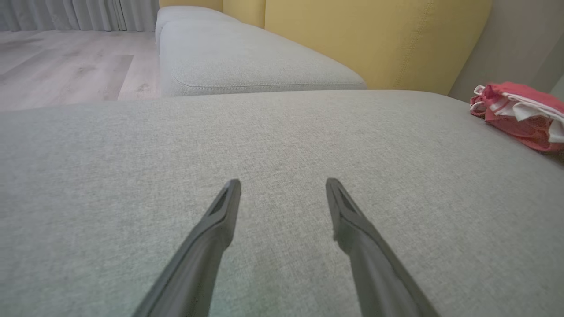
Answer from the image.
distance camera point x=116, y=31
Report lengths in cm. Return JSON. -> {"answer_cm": 256.0}
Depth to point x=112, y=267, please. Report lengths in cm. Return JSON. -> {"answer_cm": 9.9}
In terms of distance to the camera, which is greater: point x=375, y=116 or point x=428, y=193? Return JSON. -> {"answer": "point x=375, y=116"}
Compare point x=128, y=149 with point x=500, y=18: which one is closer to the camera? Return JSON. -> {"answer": "point x=128, y=149"}
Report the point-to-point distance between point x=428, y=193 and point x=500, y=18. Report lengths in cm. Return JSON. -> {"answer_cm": 77.2}
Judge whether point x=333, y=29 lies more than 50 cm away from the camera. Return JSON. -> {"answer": true}
